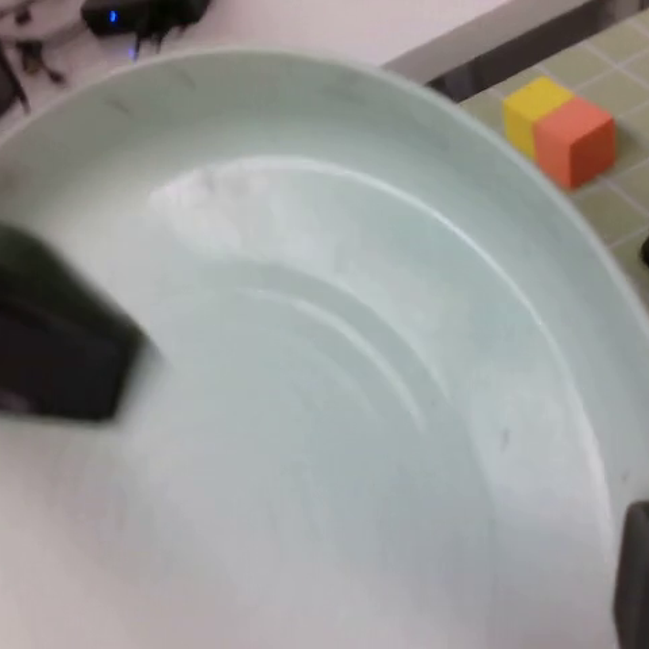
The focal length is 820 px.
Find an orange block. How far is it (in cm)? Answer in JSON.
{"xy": [575, 138], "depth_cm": 50.7}
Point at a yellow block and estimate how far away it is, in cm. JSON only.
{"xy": [542, 95], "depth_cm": 53.0}
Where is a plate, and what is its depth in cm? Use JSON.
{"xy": [403, 406], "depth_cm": 15.2}
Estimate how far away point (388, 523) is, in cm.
14.9
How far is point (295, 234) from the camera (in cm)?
16.1
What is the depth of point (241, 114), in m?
0.158
